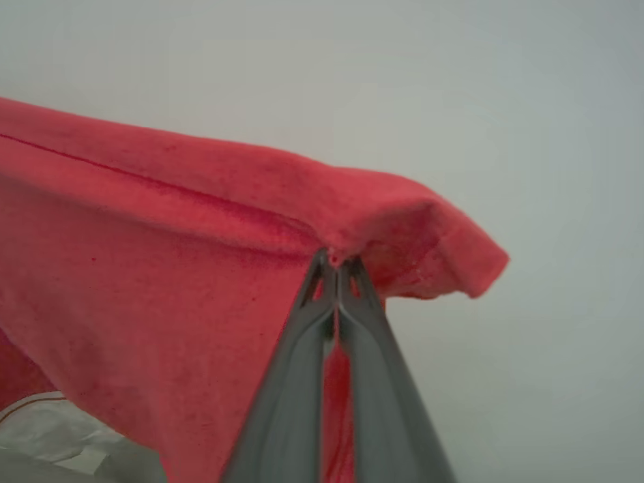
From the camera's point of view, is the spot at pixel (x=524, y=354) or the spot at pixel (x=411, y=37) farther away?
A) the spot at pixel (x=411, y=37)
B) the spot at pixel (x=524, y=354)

B

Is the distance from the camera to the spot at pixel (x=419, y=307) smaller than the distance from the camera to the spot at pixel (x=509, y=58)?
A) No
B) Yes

A

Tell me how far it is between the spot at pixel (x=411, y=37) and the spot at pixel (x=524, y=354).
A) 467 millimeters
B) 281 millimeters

B

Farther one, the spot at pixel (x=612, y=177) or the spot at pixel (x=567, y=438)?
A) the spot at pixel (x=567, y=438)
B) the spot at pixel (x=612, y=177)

A

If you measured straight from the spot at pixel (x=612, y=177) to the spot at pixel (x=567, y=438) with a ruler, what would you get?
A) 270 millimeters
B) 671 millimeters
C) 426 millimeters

A

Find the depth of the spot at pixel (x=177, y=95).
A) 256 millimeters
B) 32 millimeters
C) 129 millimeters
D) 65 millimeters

A

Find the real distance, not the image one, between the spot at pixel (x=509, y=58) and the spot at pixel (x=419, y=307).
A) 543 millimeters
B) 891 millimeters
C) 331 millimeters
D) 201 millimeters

D

